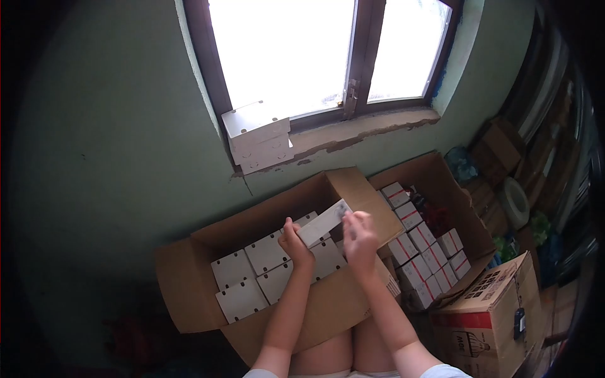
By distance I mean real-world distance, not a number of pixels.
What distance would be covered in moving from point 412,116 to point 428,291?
2.380ft

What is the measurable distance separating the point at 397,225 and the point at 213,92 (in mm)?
625

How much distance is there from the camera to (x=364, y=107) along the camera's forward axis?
0.576m

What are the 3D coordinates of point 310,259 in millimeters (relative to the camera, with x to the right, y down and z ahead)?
(5, 144, 402)

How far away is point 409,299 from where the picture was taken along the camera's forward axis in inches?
26.61

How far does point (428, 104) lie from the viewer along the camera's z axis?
640mm

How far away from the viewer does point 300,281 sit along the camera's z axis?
0.394 m

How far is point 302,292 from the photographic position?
1.289ft

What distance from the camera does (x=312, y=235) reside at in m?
0.408

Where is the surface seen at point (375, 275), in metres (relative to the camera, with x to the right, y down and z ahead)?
(0.138, 0.170, 0.357)

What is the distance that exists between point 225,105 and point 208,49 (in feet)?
0.482

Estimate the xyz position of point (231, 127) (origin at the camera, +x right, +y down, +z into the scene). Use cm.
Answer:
(-16.2, -13.8, 37.5)

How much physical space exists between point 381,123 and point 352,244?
1.346 feet

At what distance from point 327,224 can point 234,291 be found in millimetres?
343

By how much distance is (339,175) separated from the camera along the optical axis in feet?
1.997

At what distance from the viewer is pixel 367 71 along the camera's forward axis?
0.457 m

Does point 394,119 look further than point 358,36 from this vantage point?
Yes

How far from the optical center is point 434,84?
572 mm

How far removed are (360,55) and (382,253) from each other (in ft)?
2.178
